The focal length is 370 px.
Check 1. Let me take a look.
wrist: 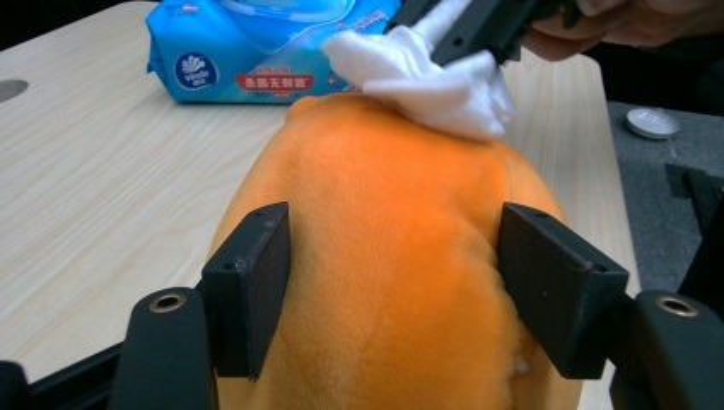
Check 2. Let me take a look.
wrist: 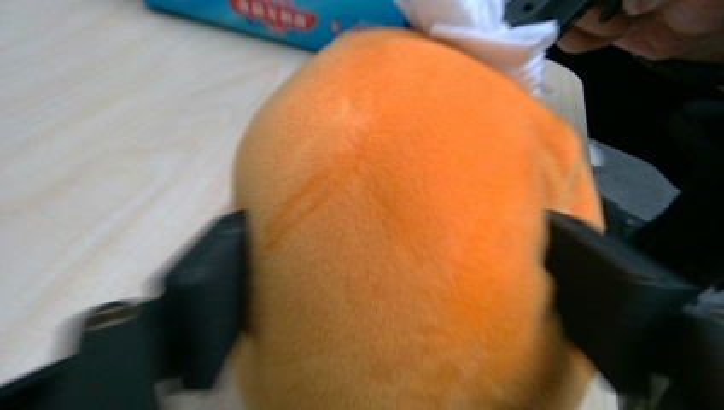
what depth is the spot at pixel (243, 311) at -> About 7.8cm
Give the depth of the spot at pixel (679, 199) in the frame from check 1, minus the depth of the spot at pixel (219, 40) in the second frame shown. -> 84.8cm
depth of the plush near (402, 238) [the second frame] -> About 7.1cm
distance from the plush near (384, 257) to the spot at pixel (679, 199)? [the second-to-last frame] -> About 140.2cm
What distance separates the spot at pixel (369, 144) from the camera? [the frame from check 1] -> About 10.4cm
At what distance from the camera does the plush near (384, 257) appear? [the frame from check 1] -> About 8.0cm
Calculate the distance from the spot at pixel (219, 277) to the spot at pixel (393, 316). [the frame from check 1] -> About 3.5cm
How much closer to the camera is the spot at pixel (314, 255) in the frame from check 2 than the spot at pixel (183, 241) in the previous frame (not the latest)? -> 13.7cm
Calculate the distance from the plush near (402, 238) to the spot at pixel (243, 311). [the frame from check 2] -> About 3.7cm
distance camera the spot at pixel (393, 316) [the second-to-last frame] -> About 7.6cm
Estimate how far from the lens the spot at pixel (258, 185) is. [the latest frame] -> About 8.1cm
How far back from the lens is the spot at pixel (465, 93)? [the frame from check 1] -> About 9.9cm
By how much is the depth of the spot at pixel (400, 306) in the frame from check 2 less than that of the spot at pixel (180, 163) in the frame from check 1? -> 19.1cm
